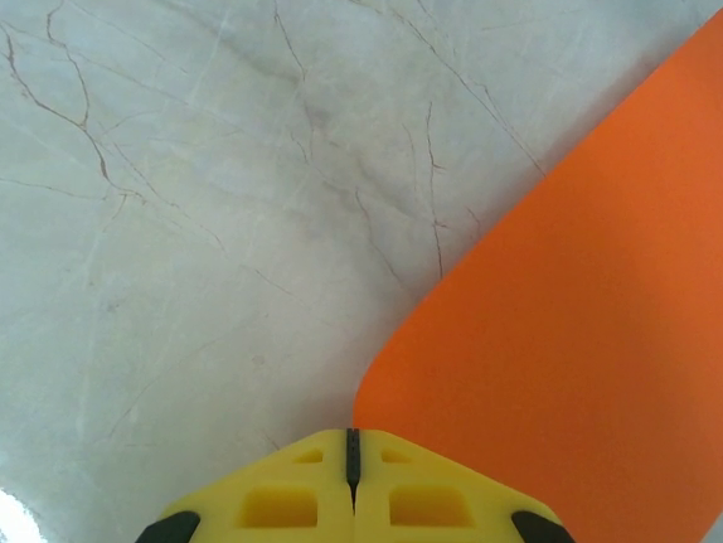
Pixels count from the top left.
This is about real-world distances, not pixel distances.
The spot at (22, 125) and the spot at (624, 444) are 15.8 cm apart.
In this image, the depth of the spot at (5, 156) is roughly 9.6 cm.
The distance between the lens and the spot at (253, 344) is 10.8 cm.
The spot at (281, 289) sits 11.1 cm from the camera.
